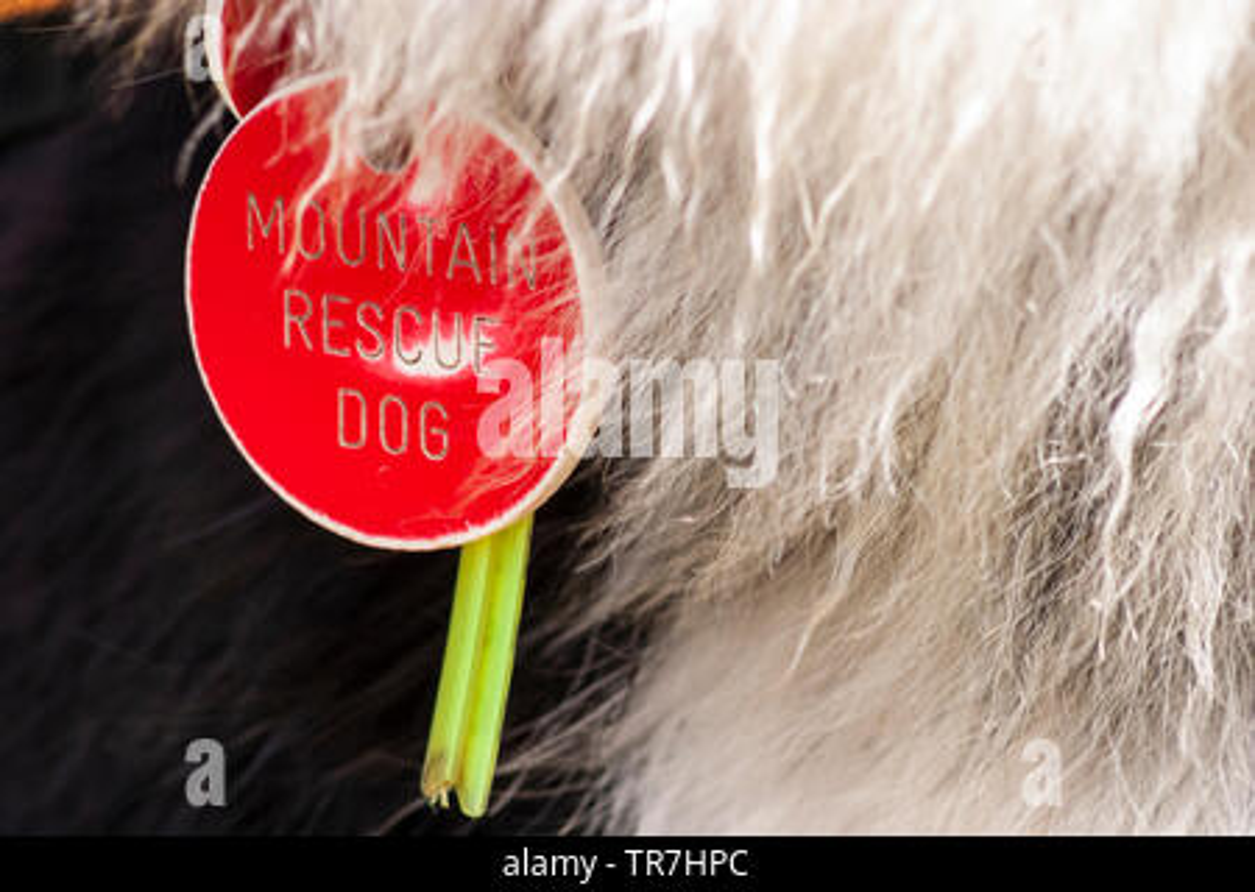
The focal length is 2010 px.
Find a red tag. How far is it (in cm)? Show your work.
Pixel: (394, 327)
Opposite edges: (244, 121), (528, 511)
Size in pixels = sqrt((528 - 244)^2 + (511 - 121)^2) = 482 px
Physical size: about 3.2 cm
Distance from the camera = focal length * physical size / size in pixels = 2010 * 3.2 / 482 = 13.3 cm
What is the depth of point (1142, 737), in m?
0.135
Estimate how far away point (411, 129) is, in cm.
13.0
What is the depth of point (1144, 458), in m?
0.129
